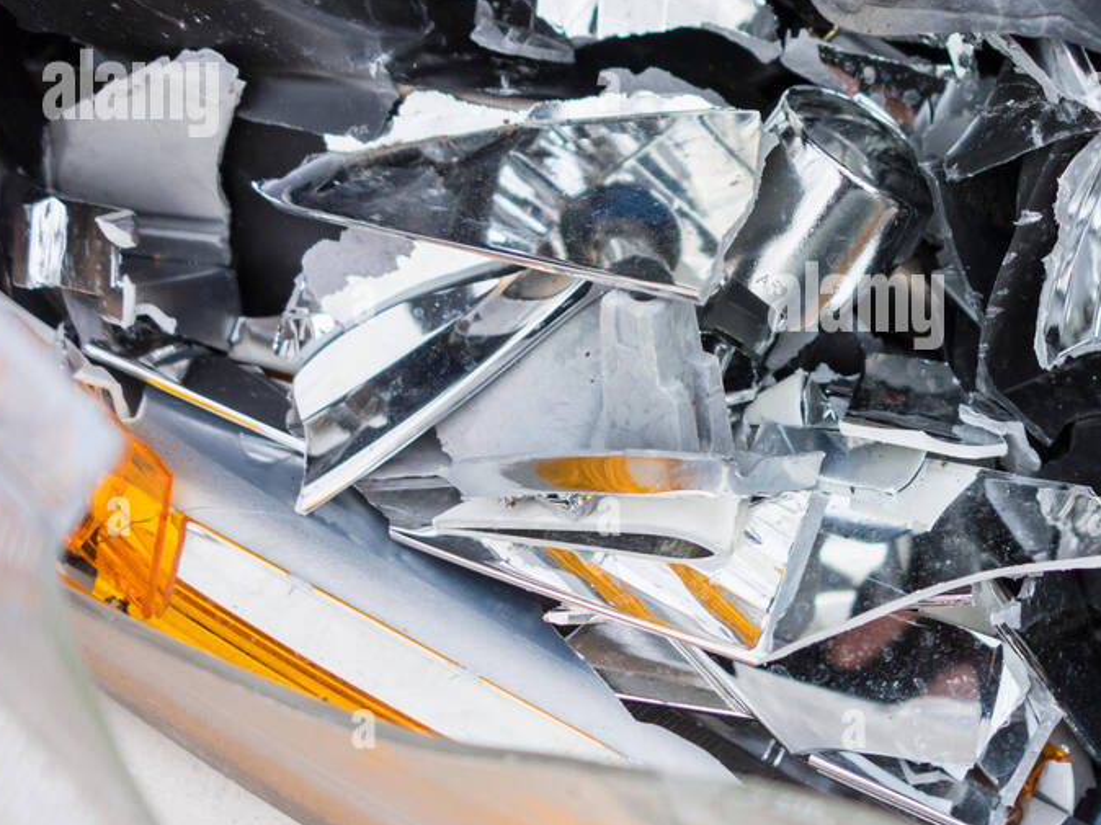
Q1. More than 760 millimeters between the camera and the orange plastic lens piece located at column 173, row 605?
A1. No

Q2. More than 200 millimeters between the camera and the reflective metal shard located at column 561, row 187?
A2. Yes

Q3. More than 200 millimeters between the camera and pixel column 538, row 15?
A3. Yes

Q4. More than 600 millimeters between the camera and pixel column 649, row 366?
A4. No

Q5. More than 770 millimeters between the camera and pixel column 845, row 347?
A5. No

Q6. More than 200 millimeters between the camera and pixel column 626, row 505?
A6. Yes

